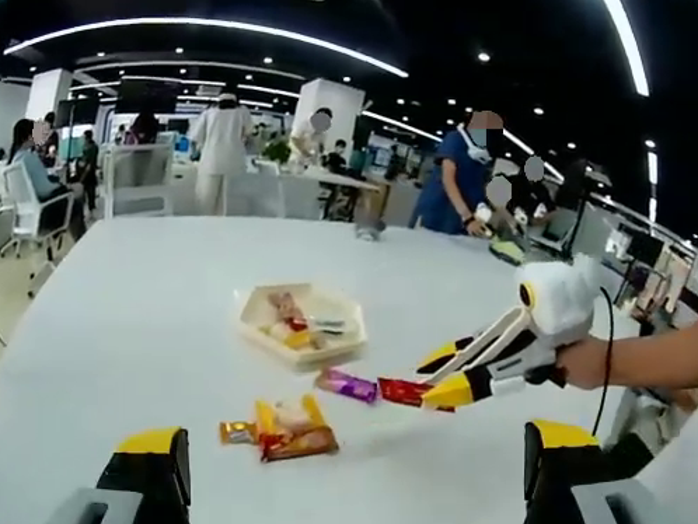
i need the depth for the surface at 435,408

Roughly 9.8 in

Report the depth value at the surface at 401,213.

Roughly 203.1 in

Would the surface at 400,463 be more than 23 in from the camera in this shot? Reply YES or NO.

NO

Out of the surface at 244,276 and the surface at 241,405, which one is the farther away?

The surface at 244,276

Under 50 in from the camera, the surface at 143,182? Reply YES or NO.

NO

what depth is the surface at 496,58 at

Roughly 114.6 in

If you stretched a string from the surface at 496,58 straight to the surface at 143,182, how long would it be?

Roughly 164.1 in

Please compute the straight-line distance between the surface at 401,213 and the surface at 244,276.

Roughly 187.8 in

